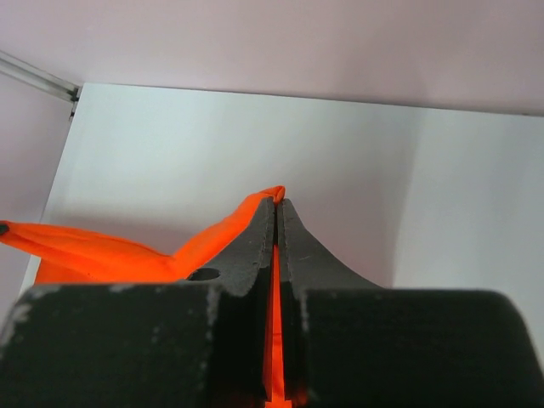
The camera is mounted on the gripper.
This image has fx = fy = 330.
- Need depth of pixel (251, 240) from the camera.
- about 9.7 centimeters
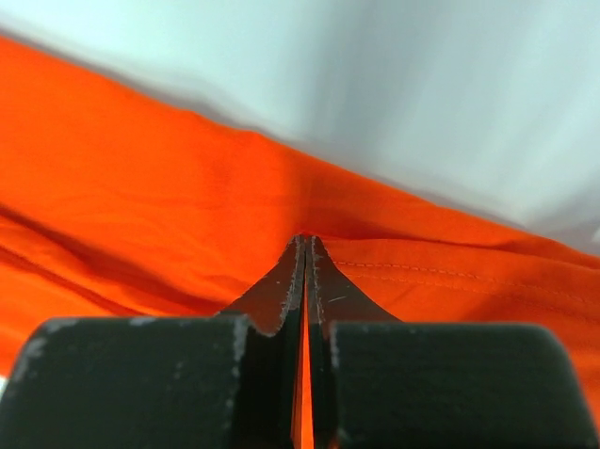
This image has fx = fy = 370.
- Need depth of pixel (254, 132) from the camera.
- about 16.6 centimeters
